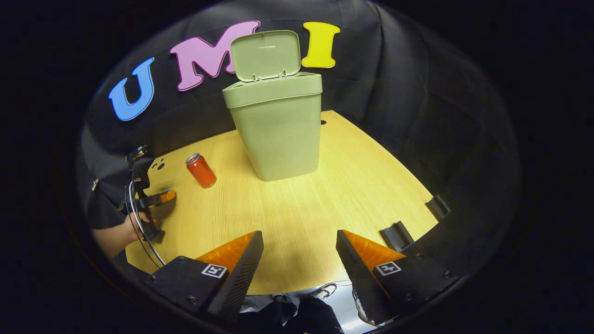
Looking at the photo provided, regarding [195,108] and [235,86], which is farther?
[195,108]

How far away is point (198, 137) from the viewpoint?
0.620 meters

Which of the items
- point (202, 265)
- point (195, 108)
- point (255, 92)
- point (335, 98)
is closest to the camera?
point (202, 265)

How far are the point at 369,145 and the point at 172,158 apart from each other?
0.918 meters

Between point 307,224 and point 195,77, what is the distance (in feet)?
2.257

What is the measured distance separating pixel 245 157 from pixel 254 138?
226mm

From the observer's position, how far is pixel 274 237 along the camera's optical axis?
280 millimetres

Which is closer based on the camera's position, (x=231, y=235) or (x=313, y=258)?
(x=313, y=258)

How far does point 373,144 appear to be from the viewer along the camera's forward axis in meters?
0.474

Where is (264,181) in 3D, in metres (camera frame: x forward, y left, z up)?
(0.397, 0.089, -0.031)

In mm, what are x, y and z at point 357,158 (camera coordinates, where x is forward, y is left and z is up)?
(429, -181, 44)

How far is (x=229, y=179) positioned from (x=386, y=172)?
1.518ft

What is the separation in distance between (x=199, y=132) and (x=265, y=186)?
52.6cm

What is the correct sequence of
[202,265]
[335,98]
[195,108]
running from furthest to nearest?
[335,98] → [195,108] → [202,265]

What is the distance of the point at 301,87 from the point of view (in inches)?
9.17

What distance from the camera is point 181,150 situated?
24.81 inches

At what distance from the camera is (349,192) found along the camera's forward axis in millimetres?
342

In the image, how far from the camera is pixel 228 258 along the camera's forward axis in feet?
0.287

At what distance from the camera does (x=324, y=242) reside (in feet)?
0.859

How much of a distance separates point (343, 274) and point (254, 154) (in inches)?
13.45

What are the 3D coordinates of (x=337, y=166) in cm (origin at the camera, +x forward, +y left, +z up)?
(41.2, -11.1, 1.6)

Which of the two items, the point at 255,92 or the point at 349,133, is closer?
the point at 255,92

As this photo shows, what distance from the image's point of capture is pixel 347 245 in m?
0.110
